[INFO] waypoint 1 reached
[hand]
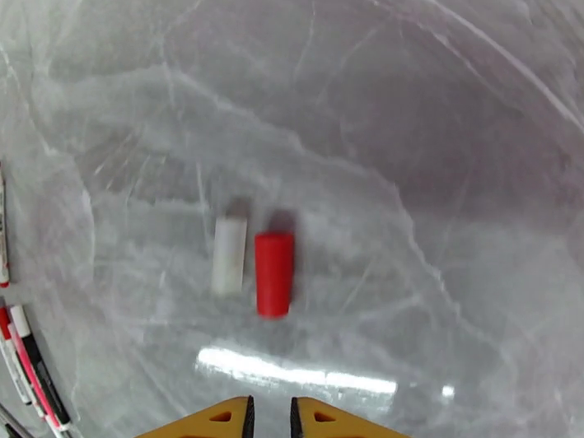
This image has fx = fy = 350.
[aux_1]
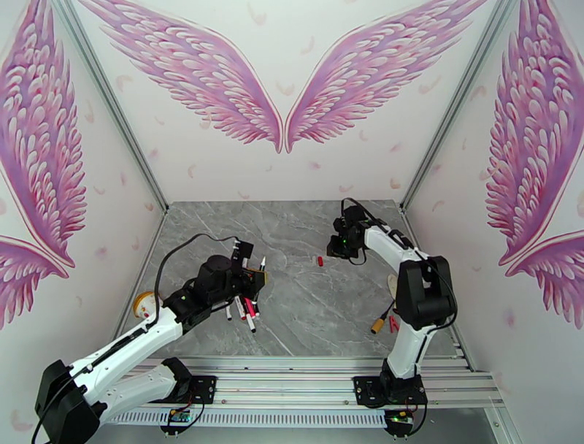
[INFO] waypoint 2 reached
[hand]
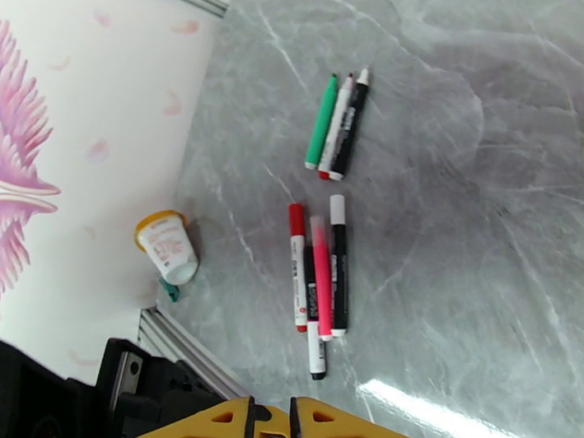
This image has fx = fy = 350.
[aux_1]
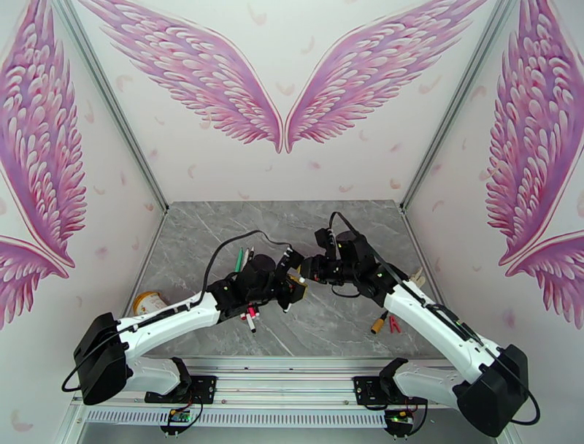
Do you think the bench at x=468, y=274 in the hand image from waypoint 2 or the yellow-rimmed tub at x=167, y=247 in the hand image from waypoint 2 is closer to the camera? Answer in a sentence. Looking at the bench at x=468, y=274 in the hand image from waypoint 2 and the yellow-rimmed tub at x=167, y=247 in the hand image from waypoint 2, the camera sits closer to the bench.
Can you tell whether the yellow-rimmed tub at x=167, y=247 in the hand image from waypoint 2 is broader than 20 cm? No.
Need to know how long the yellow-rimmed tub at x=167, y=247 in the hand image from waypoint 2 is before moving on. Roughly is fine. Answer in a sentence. Based on the photo, the length of the yellow-rimmed tub at x=167, y=247 in the hand image from waypoint 2 is estimated at 13 cm.
